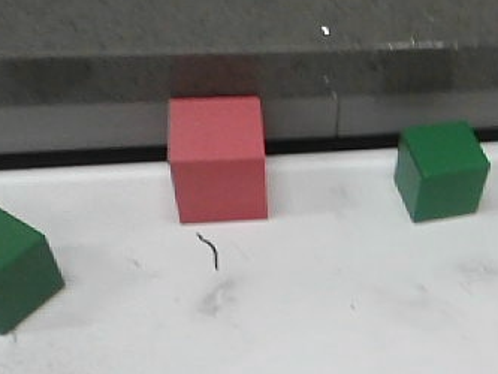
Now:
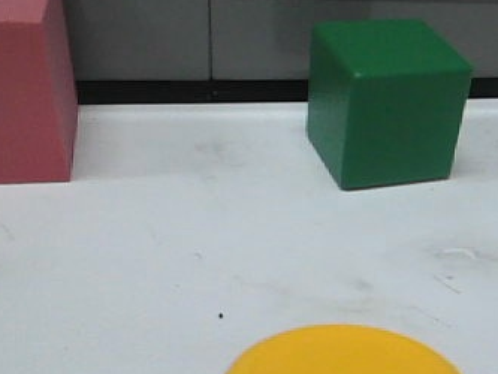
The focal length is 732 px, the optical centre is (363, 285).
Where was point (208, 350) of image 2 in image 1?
[348, 326]
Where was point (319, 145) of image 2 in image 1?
[401, 190]
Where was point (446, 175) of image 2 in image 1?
[474, 211]
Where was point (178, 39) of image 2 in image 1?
[319, 119]
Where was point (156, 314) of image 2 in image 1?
[322, 306]
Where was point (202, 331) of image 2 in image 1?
[345, 316]
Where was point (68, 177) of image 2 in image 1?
[266, 216]
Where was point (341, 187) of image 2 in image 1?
[413, 221]
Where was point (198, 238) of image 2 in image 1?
[337, 258]
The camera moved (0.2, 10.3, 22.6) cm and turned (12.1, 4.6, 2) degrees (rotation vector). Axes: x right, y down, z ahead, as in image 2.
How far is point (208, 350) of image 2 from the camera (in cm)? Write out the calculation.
Same point in image 1: (348, 326)
Lens distortion: small
With the camera's turn undone = (348, 326) rotated by (-12.1, -4.6, -2) degrees = (291, 488)
Parallax in y = 488 - 350 = 138 px
Pixels from centre = 488 - 285 = 203 px
Depth = (focal length * move down - pixels from centre * move ahead) / parallax = (732 * 10.3 - 203 * 22.6) / 138 = (7539.6 - 4587.8) / 138 = 2951.8 / 138 = 21.4 cm
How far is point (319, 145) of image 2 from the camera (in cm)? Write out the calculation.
Same point in image 1: (401, 190)
Lens distortion: small
With the camera's turn undone = (401, 190) rotated by (-12.1, -4.6, -2) degrees = (341, 345)
Parallax in y = 345 - 145 = 200 px
Pixels from centre = 345 - 285 = 60 px
Depth = (focal length * move down - pixels from centre * move ahead) / parallax = (732 * 10.3 - 60 * 22.6) / 200 = (7539.6 - 1356) / 200 = 6183.6 / 200 = 30.9 cm
